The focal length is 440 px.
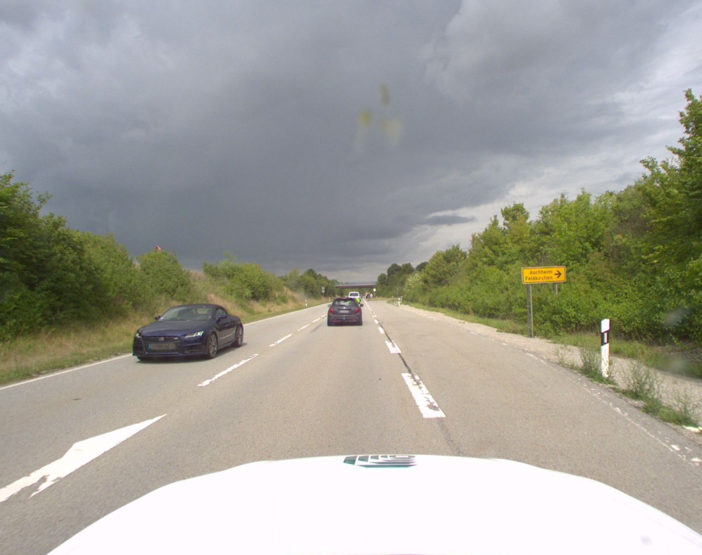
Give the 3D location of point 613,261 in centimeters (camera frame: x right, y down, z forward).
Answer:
(1086, -62, 1751)

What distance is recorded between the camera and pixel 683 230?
13566 mm

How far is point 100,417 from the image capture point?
19.2ft

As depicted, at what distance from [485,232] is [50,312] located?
3615 cm

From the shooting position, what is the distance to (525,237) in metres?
32.1

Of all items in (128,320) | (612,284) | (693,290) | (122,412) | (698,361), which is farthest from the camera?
(128,320)

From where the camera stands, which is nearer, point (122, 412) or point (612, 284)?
point (122, 412)

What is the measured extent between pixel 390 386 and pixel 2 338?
500 inches

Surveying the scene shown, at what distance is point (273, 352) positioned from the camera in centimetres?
1238

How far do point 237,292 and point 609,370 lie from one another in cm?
3762

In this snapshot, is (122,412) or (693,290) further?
(693,290)

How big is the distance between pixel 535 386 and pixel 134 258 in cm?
2532

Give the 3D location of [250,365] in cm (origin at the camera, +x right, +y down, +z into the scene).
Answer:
(-224, 197, 1002)

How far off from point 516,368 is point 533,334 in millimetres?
8932

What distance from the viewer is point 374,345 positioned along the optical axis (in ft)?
43.0

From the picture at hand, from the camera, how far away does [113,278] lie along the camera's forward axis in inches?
826

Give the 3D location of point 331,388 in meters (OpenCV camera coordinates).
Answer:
(-0.31, 1.81, 7.21)

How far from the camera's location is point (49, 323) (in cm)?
1638

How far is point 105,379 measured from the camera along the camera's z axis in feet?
29.1

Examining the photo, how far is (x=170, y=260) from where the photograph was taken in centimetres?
3344

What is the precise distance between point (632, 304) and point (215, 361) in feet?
39.9

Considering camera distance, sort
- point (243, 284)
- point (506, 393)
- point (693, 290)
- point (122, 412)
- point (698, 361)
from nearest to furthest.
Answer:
1. point (122, 412)
2. point (506, 393)
3. point (698, 361)
4. point (693, 290)
5. point (243, 284)

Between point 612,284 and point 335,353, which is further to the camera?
point 612,284
